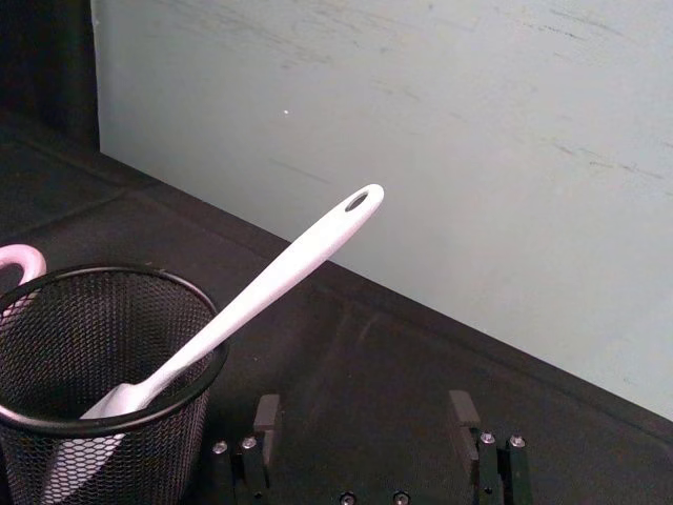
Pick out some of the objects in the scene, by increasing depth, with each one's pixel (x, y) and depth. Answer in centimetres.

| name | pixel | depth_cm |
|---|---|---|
| white spatula | [77, 460] | 14.1 |
| black mesh cup | [67, 338] | 19.2 |

